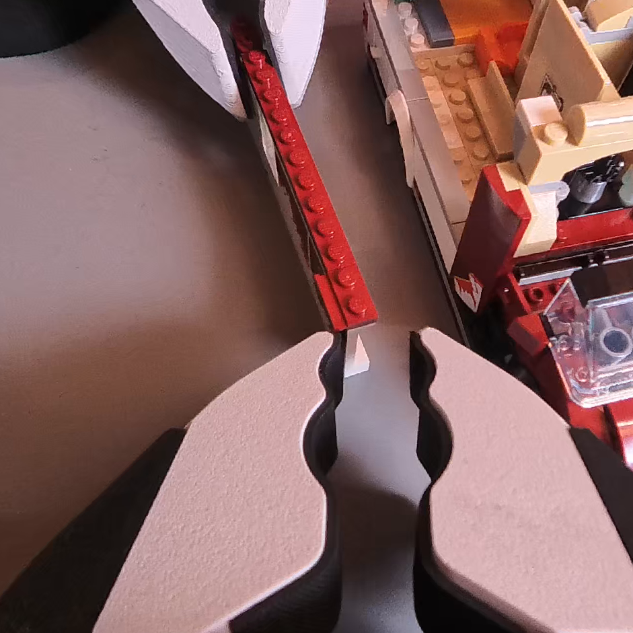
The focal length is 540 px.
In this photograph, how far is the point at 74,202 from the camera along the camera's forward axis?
0.658 feet

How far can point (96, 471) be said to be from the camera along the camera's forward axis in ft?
0.515

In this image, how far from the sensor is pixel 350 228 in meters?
0.190

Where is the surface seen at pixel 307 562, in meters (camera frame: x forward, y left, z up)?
(0.069, 0.001, -0.033)

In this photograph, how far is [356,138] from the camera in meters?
0.208

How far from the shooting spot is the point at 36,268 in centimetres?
18.9

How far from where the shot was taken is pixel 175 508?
0.080 m

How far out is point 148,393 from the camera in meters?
0.167

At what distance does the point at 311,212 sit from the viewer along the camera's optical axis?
0.486 ft

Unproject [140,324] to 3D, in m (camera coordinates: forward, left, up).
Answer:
(0.178, 0.053, -0.004)

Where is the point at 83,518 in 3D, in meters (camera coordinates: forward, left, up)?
(0.079, 0.033, -0.030)

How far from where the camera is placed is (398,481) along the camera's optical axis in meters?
0.150
